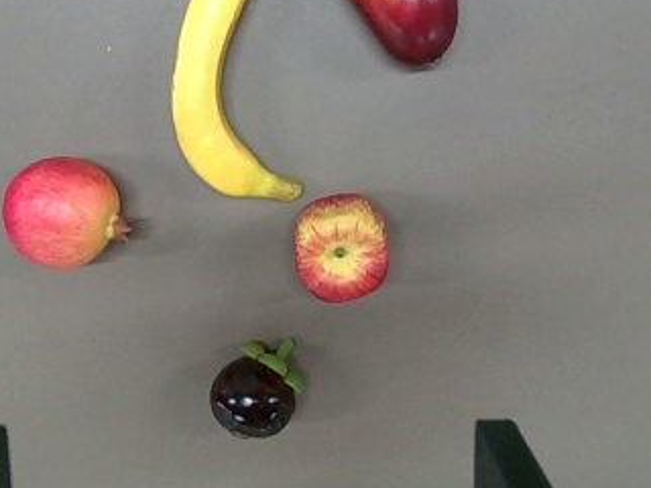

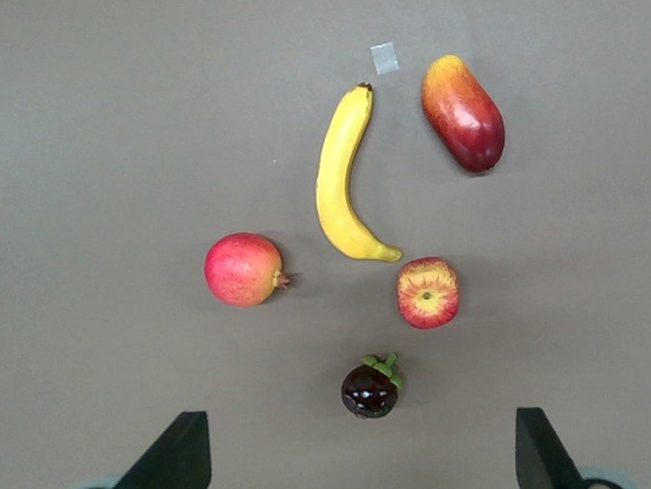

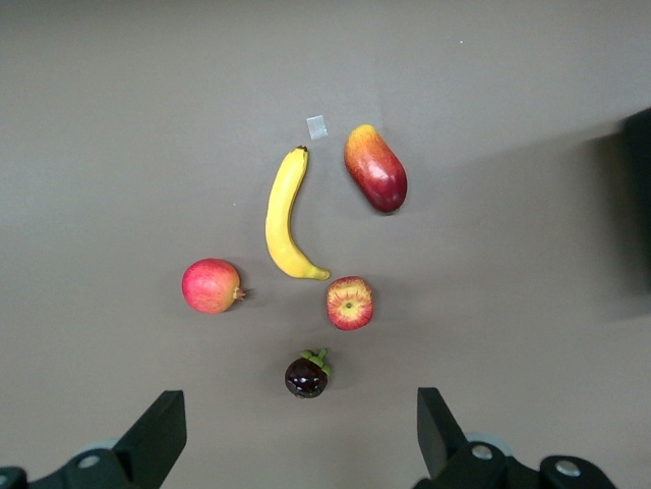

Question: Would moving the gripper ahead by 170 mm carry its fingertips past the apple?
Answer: No

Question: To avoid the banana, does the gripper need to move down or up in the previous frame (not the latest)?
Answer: Down

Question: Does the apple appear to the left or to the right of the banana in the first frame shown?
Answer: Right

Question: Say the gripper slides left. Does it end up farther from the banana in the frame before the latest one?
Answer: No

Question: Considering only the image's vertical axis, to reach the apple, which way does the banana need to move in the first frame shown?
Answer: Down

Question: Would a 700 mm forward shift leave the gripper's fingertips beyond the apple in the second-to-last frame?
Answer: Yes

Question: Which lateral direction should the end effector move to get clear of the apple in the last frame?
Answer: Left

